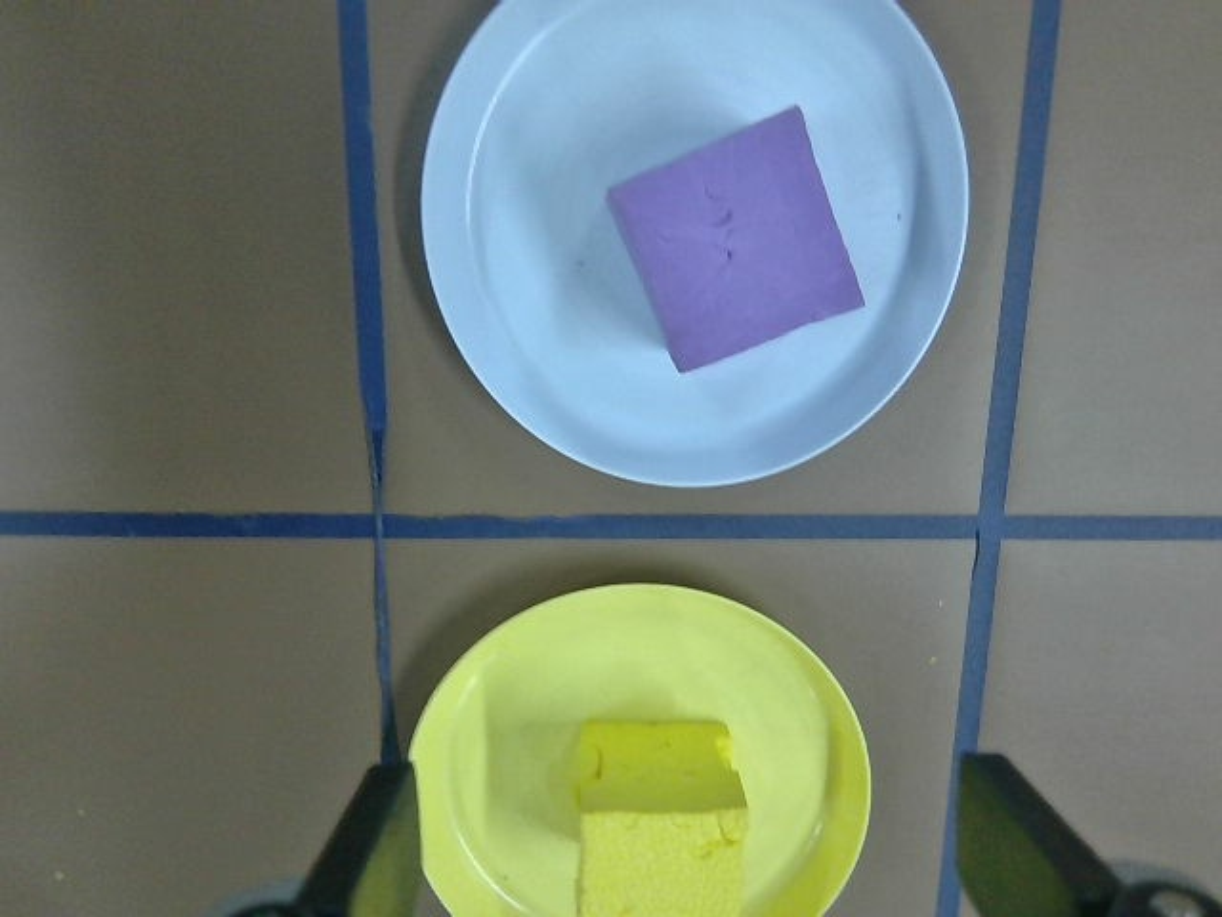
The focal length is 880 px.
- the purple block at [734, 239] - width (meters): 0.060
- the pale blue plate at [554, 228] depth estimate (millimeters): 321
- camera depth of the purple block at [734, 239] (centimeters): 26.8
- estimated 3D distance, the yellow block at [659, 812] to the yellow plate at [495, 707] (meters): 0.089
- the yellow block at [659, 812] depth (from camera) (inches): 12.4
